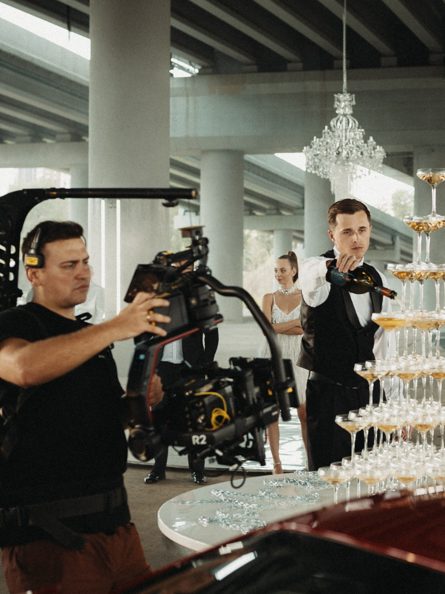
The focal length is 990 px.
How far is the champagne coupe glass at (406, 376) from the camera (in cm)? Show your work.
Edge pixels: (415, 360), (403, 395)
True size ≈ 11.1 cm
Apparent size = √((415 - 403)² + (395 - 360)²) = 37 px
Distance = focal length · true size / apparent size = 990 · 11.1 / 37 = 297.0 cm
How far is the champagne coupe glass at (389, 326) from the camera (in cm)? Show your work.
Edge pixels: (390, 312), (390, 356)
True size ≈ 13.6 cm
Apparent size = 356 - 312 = 44 px
Distance = focal length · true size / apparent size = 990 · 13.6 / 44 = 306.0 cm
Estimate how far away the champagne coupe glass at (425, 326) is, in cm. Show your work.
Edge pixels: (431, 311), (423, 356)
True size ≈ 14.9 cm
Apparent size = √((431 - 423)² + (356 - 311)²) = 46 px
Distance = focal length · true size / apparent size = 990 · 14.9 / 46 = 320.7 cm
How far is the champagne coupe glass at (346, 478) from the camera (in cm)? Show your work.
Edge pixels: (331, 464), (349, 497)
True size ≈ 12.3 cm
Apparent size = √((349 - 331)² + (497 - 464)²) = 38 px
Distance = focal length · true size / apparent size = 990 · 12.3 / 38 = 320.4 cm
